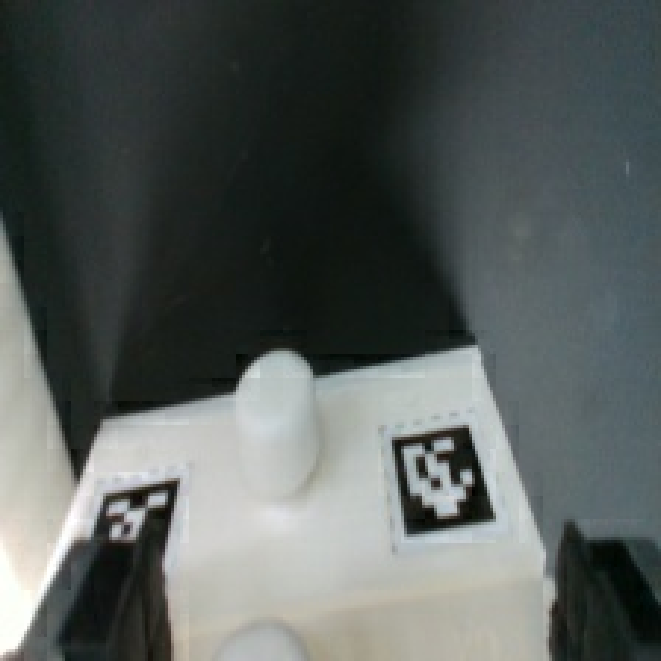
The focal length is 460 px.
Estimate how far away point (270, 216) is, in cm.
12.3
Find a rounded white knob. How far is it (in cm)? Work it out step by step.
Position in the image: (275, 408)
Edges: (241, 428), (317, 420)
Apparent size = √((317 - 241)² + (428 - 420)²) = 76 px
Real size ≈ 1.7 cm
Depth = focal length · real size / apparent size = 460 · 1.7 / 76 = 10.3 cm
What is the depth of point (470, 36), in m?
0.11
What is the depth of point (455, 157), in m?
0.12
